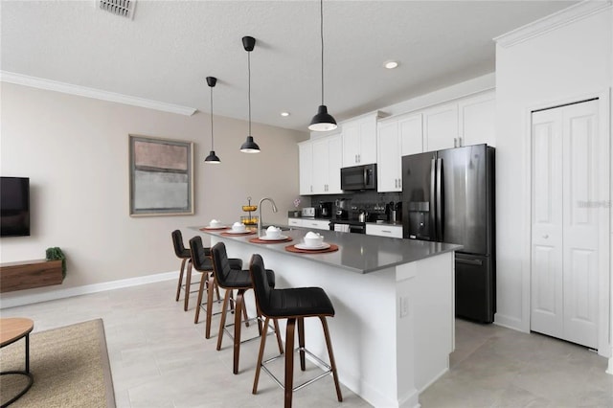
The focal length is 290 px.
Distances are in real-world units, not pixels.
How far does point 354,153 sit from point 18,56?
4.39 meters

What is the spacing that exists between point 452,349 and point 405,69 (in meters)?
3.00

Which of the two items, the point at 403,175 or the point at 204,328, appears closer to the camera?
the point at 204,328

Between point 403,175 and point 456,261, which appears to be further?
point 403,175

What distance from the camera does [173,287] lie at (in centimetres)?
428

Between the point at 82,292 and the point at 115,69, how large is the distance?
9.88 feet

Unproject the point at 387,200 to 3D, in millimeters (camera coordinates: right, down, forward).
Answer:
(1380, -57, 4918)

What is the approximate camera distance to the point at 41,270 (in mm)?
3469

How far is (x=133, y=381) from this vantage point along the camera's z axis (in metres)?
2.05

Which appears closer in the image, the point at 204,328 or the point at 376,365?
the point at 376,365

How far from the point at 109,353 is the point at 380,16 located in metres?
3.68

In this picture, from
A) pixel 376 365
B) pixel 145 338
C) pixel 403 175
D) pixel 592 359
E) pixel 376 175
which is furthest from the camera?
pixel 376 175

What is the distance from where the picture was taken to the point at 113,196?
4.25m

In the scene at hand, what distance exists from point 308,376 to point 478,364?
1279 millimetres

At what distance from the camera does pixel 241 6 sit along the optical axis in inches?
91.7

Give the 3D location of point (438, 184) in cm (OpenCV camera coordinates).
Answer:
(141, -21, 310)

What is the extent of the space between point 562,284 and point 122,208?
5331 mm

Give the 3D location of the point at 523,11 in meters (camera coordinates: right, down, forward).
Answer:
(1.82, -1.61, 2.42)

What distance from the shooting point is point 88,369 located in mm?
2199

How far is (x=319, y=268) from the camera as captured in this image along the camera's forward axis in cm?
218

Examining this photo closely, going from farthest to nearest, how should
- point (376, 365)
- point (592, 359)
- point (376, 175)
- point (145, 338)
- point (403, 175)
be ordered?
point (376, 175), point (403, 175), point (145, 338), point (592, 359), point (376, 365)

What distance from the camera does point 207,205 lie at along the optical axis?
5.11 m

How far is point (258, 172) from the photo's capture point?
5.73m
